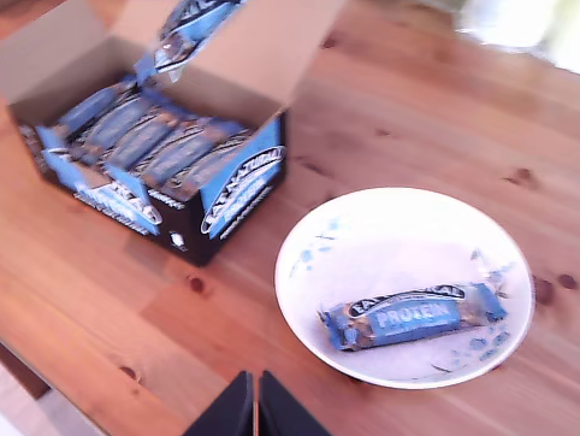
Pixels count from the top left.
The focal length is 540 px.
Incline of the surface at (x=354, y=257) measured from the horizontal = 6 degrees
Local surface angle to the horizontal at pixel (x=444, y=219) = 51 degrees
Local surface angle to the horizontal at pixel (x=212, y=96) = 89 degrees
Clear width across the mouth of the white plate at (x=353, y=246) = 0.183 m
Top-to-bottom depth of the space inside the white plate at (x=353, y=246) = 0.031 m
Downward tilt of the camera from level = 47 degrees
